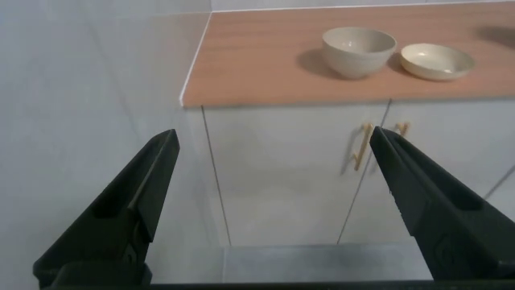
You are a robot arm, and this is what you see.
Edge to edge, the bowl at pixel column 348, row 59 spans 12.5 centimetres.
